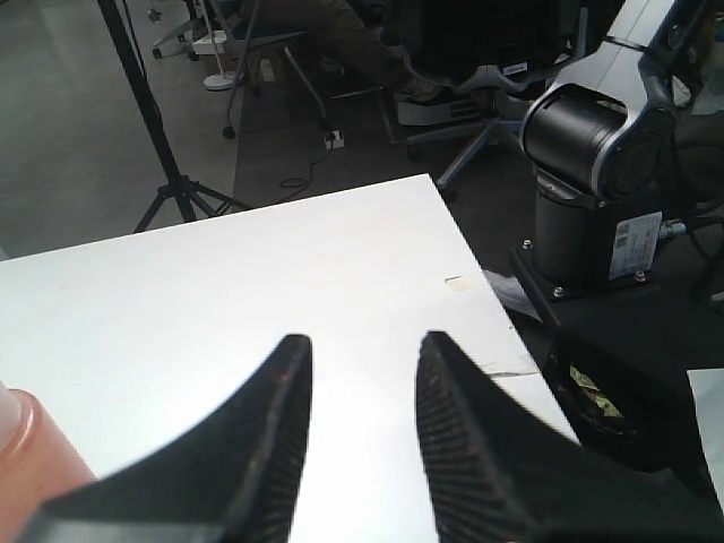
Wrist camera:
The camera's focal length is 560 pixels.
the depth at the spot at [27, 317] in metres? Digits only. -> 0.582
closer one? the spot at [192, 227] / the spot at [613, 380] -> spot at [613, 380]
Which is closer to where the photo was taken from, the spot at [263, 296] or the spot at [37, 273]? -> spot at [263, 296]
Does the spot at [433, 261] fall at a range of less than 0.7 meters from the camera? -> yes
Can you tell how far the spot at [572, 388] is from the camera in metres? Digits only. -> 0.445
